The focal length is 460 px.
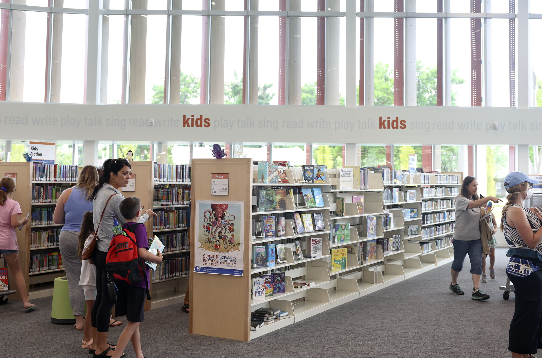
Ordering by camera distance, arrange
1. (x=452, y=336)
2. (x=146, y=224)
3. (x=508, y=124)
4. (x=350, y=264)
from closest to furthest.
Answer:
(x=452, y=336), (x=146, y=224), (x=350, y=264), (x=508, y=124)

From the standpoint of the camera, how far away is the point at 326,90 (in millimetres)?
12790

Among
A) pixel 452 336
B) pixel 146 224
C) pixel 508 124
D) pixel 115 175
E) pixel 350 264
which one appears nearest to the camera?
pixel 115 175

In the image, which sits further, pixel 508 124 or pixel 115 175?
pixel 508 124

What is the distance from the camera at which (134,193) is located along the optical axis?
5.83 metres

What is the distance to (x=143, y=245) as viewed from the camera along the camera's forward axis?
12.1 ft

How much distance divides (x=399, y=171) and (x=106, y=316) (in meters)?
6.38

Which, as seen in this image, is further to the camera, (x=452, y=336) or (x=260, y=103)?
(x=260, y=103)

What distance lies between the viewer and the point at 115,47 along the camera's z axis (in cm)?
1260

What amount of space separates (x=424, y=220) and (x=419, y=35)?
232 inches

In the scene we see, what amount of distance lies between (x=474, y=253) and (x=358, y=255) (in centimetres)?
165

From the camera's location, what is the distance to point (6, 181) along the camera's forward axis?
220 inches

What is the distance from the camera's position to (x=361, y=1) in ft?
42.7

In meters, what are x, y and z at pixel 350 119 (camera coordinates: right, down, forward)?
(2.08, -1.55, 11.93)

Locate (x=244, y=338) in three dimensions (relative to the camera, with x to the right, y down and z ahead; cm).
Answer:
(-27, 162, 465)

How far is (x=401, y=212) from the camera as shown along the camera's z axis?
850 cm

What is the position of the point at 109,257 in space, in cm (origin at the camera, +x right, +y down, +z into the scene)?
(-126, 61, 356)

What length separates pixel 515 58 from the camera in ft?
41.3

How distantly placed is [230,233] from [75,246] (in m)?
1.61

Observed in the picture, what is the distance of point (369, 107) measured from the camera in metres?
12.0

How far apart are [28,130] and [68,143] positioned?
1092 mm

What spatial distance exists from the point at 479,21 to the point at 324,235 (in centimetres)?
986

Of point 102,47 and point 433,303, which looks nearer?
point 433,303
